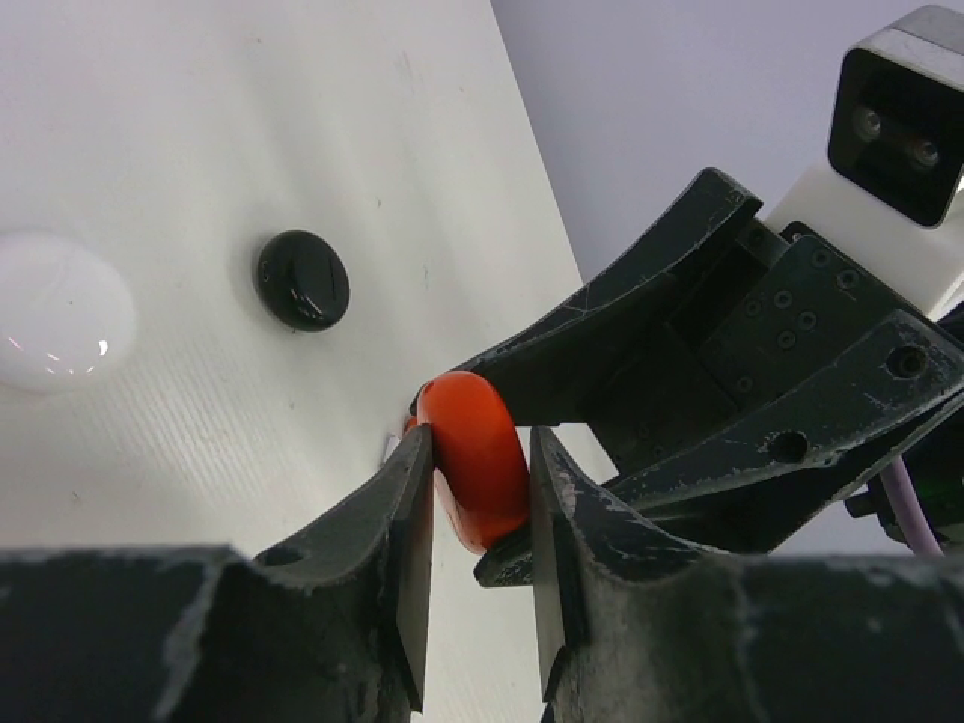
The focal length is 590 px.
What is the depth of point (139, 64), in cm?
23.9
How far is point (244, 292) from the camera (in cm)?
26.1
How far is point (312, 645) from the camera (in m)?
0.051
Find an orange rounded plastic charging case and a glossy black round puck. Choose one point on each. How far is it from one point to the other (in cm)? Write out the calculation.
Orange rounded plastic charging case: pixel (484, 481), depth ≈ 13.6 cm
Glossy black round puck: pixel (298, 277), depth ≈ 26.6 cm
Difference in the image plane ≈ 10.8 cm
Depth difference = 26.6 − 13.6 = 13.0 cm
Distance = √(difference in the image plane² + depth difference²) = √(10.8² + 13.0²) = 16.9 cm
